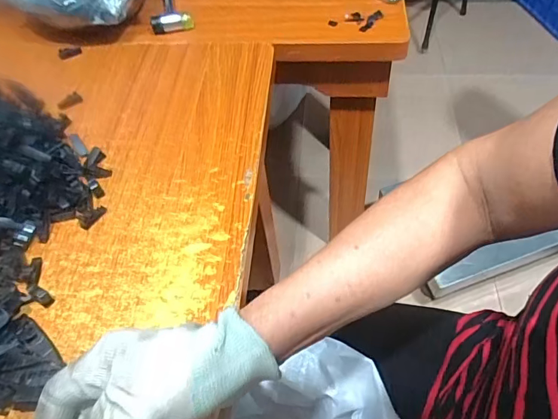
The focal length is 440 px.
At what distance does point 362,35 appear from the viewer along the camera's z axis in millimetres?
657

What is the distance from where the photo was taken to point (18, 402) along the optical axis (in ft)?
1.208

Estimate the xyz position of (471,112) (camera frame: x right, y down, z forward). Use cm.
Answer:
(67.9, -34.0, 151.1)

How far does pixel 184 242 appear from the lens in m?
0.457

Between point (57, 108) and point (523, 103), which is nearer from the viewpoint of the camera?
point (57, 108)

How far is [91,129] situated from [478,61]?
4.710 ft

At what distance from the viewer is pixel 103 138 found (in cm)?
55.9

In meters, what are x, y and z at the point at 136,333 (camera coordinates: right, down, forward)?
(-0.088, 0.077, 0.280)

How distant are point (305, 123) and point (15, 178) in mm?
985

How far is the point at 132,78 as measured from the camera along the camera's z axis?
2.063 feet

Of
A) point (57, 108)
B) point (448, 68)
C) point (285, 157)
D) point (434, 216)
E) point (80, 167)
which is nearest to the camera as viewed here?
point (434, 216)

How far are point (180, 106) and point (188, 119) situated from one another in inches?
1.12

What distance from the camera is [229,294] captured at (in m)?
0.417

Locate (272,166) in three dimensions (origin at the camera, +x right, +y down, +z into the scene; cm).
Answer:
(-1.6, -13.0, 134.3)

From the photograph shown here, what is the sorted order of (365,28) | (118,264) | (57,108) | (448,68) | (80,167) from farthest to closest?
(448,68) → (365,28) → (57,108) → (80,167) → (118,264)

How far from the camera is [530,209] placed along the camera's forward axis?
28.3 centimetres

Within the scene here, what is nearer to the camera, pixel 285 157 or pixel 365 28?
pixel 365 28

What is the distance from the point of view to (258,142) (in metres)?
0.536

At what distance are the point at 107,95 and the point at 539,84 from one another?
146.3 centimetres

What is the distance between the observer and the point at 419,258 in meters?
0.311

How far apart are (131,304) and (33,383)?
0.095 meters

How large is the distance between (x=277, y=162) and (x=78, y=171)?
87.9 cm

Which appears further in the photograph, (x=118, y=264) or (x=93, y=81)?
(x=93, y=81)
